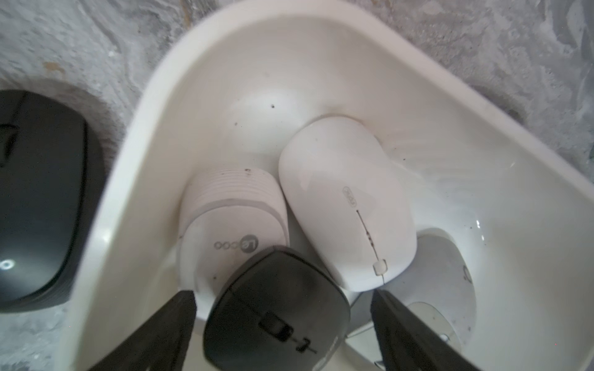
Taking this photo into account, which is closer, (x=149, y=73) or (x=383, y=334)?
(x=383, y=334)

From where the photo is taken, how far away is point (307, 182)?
0.373ft

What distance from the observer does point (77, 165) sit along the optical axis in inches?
3.62

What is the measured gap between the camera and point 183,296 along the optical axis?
0.284 ft

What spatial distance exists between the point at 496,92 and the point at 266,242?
0.21 metres

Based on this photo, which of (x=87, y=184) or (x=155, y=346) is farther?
(x=87, y=184)

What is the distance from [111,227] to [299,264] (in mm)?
69

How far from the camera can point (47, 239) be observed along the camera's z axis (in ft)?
0.29

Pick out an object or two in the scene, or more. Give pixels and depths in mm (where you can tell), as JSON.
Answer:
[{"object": "smooth white mouse", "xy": [347, 198], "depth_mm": 113}, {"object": "white storage box", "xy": [129, 154]}, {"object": "white ribbed mouse", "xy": [231, 218], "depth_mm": 97}, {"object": "black mouse", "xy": [277, 305], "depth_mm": 88}]

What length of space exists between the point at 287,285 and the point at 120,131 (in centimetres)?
11.8

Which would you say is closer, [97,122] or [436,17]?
[97,122]

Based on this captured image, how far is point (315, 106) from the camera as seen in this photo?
0.399 feet

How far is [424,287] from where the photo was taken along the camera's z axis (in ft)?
0.44

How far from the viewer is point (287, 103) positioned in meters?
0.12

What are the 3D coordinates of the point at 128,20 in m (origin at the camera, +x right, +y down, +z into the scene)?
(-0.083, -0.080, 0.110)

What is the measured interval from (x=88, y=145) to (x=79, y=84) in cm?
3.6

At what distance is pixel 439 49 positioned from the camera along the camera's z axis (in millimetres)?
150

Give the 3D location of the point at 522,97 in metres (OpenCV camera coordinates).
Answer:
(0.196, -0.065, 0.170)
